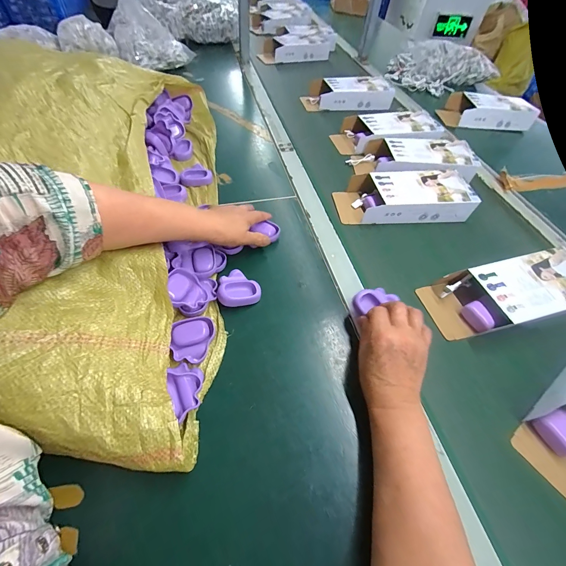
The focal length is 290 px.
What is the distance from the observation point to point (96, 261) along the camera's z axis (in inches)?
14.31

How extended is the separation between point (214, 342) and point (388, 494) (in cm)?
25.4

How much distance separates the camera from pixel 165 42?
2.851 feet

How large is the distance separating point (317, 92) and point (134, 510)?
3.215 ft

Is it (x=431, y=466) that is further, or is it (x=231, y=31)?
(x=231, y=31)

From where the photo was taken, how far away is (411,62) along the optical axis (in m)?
0.921

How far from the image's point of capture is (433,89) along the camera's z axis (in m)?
0.905

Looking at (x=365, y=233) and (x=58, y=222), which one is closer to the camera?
(x=58, y=222)

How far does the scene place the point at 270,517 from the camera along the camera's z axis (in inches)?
11.52

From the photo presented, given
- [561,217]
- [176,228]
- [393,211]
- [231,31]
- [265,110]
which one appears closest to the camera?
[176,228]

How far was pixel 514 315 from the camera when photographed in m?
0.390

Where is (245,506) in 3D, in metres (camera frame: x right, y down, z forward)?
(-0.038, 0.227, 0.299)

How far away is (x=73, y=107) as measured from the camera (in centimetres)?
44.9

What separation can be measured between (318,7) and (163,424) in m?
1.962

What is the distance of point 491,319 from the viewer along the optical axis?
415mm

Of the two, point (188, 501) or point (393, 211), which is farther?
point (393, 211)

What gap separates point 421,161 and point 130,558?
73.0cm

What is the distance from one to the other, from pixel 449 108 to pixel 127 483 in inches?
41.67

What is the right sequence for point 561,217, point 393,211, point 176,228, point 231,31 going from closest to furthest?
point 176,228 → point 393,211 → point 561,217 → point 231,31

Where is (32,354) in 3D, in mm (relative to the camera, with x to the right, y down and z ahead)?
(-235, 67, 275)

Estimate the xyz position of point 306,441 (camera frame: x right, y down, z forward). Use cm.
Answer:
(2.6, 18.0, 33.4)

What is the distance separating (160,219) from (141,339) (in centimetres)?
14.5

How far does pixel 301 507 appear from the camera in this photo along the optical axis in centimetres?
29.7
